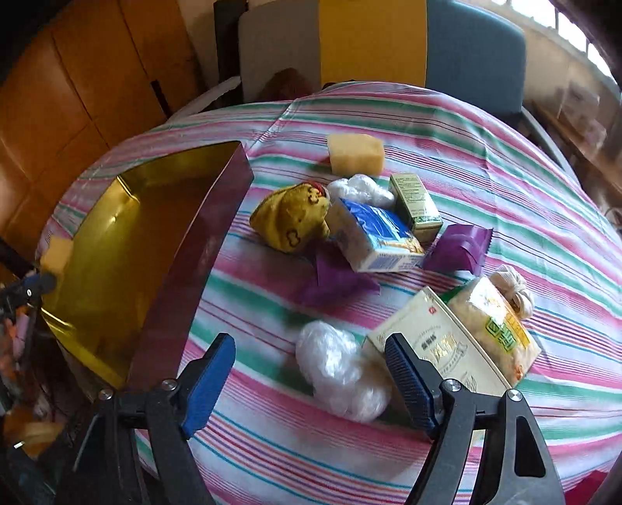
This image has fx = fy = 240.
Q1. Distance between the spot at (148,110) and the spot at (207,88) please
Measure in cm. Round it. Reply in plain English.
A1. In the real scene, the spot at (148,110) and the spot at (207,88) are separated by 45 centimeters, point to point.

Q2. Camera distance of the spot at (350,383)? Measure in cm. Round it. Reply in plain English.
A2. From where the picture was taken, the spot at (350,383) is about 12 centimeters away.

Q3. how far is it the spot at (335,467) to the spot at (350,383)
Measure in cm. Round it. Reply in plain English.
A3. The distance from the spot at (335,467) to the spot at (350,383) is 7 centimeters.

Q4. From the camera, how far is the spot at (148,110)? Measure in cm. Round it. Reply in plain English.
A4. Relative to the camera, the spot at (148,110) sits at a depth of 79 centimeters.

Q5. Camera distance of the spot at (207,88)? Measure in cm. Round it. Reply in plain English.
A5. The spot at (207,88) appears at a camera distance of 105 centimeters.

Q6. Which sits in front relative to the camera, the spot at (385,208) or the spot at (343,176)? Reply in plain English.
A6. Of the spot at (385,208) and the spot at (343,176), nearest the camera position is the spot at (385,208).

